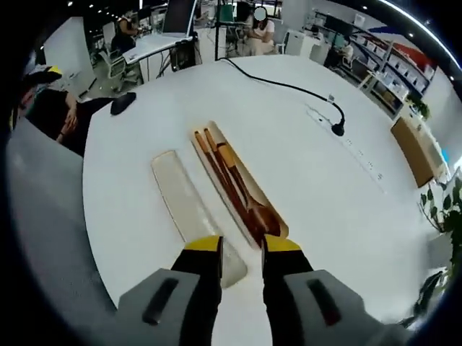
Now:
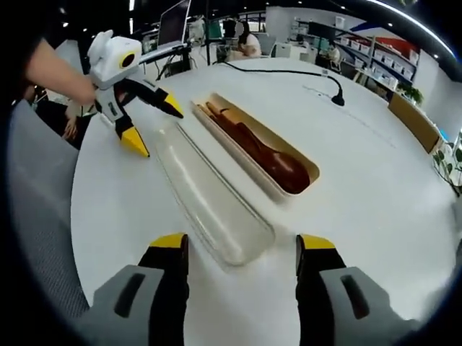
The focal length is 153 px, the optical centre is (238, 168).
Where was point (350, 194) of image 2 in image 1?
[314, 243]
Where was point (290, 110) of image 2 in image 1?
[285, 145]
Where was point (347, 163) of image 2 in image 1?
[322, 212]
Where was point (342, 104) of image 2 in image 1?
[341, 134]
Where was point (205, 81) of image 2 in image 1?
[206, 89]
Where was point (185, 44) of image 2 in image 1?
[190, 37]
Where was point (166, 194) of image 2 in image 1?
[170, 230]
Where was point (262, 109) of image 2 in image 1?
[258, 141]
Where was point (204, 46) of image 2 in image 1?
[214, 28]
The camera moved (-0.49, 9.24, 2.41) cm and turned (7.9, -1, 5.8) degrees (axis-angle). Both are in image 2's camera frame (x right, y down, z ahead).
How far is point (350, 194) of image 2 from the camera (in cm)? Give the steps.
Match in image 1: (314, 243)
Lens distortion: too large to triangulate
Depth ≈ 14.2 cm
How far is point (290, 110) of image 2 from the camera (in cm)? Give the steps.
Match in image 1: (285, 145)
Lens distortion: too large to triangulate
Depth ≈ 25.8 cm
